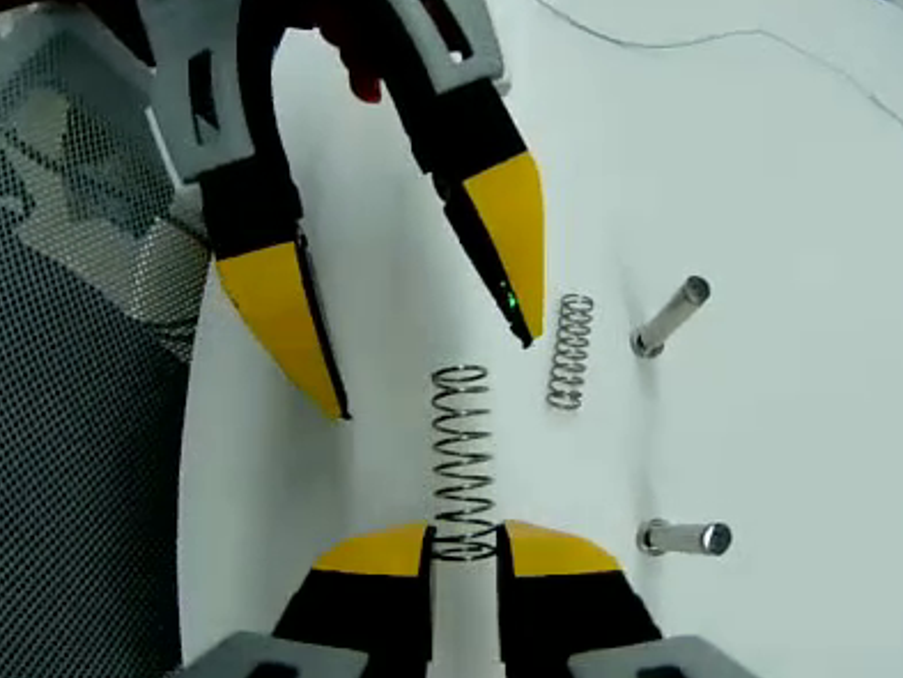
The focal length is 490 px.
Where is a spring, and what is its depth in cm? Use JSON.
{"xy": [575, 320], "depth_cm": 22.3}
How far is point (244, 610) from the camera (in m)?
0.165
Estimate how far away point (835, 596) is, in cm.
16.2
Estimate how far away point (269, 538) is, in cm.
18.1
